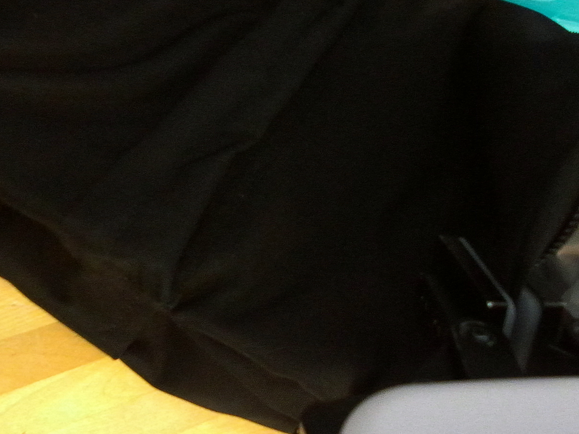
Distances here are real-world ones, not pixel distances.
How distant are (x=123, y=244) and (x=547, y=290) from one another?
140 mm

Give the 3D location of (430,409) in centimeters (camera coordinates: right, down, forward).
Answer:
(2.1, 2.9, 7.7)

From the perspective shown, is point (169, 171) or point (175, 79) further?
point (175, 79)

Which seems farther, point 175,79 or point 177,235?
point 175,79

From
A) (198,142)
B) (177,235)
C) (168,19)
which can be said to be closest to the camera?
(177,235)

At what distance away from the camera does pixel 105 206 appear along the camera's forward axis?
19.5 cm

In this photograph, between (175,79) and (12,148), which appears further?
(175,79)

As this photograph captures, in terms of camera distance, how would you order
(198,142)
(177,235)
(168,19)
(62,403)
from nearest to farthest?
(177,235) → (198,142) → (168,19) → (62,403)

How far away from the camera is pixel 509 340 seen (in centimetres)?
11.7

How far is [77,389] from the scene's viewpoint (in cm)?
28.0

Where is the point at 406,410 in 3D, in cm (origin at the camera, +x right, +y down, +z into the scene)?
(1.8, 2.9, 7.7)

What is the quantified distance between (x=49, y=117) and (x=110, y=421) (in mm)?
172

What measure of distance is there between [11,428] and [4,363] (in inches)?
1.39

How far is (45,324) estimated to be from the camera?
0.931ft

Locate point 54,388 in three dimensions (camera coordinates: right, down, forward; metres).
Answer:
(-0.131, 0.096, 0.276)

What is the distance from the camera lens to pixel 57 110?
8.43 inches

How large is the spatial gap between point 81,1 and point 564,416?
0.249m

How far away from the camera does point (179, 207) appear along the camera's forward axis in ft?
0.650

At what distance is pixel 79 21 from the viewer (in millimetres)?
231

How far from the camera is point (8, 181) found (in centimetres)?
19.9

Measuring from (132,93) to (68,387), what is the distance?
0.556ft

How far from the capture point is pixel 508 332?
0.399 ft
